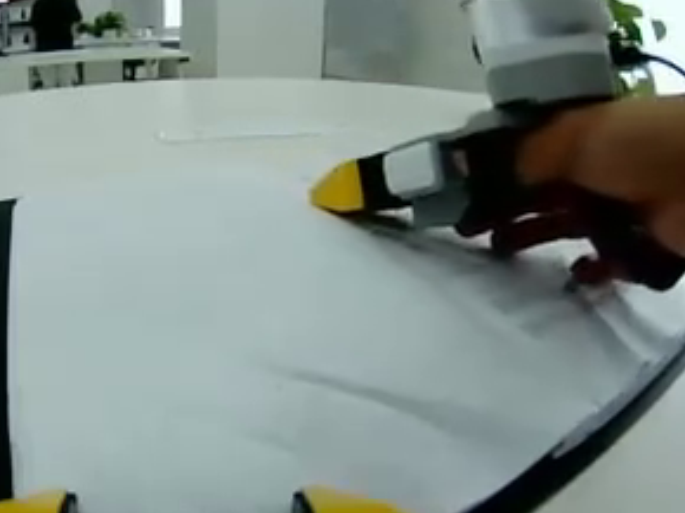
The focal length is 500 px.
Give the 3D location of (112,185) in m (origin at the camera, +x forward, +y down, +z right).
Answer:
(0.325, -0.052, -0.162)

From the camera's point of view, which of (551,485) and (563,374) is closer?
(551,485)

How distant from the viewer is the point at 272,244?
25.4 centimetres

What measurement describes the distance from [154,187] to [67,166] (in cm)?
11.7

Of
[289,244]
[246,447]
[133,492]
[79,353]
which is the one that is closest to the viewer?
[133,492]

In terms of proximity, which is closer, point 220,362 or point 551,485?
point 551,485

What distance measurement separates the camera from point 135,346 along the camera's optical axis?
0.168 meters

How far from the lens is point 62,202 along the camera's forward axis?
28.8 centimetres

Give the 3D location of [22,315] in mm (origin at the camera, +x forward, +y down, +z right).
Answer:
(173, 25, -130)

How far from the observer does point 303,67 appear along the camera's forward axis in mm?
2979

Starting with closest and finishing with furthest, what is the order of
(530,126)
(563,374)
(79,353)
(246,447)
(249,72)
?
(246,447), (79,353), (563,374), (530,126), (249,72)

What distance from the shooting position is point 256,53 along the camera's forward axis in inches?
107.80

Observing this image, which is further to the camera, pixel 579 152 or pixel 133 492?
pixel 579 152

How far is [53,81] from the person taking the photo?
378.9 centimetres

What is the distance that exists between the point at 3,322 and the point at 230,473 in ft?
0.395

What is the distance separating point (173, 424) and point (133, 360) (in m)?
0.036

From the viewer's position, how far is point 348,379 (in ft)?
0.548

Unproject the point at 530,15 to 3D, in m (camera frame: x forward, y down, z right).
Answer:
(0.202, -0.108, 0.095)

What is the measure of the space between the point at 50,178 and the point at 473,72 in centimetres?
285.8

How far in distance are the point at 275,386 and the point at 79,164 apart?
31.9 cm

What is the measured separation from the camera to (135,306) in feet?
0.626

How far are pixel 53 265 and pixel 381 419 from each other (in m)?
0.171

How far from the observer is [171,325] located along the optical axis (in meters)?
0.182
